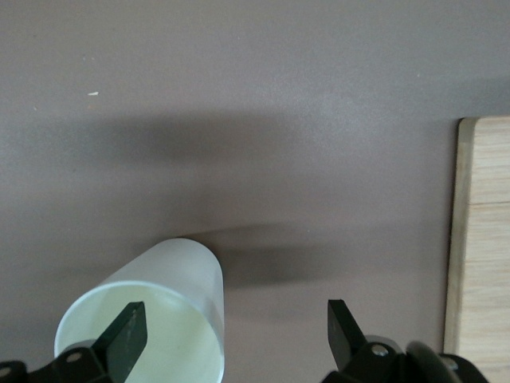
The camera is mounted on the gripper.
**Question:** When the board at (476, 329) is moved to the cup at (176, 277), does it go right or left in the photo?
**Answer:** left

**Question:** Should the gripper go up or down in the frame to approach the cup at (176, 277)?
**Answer:** up

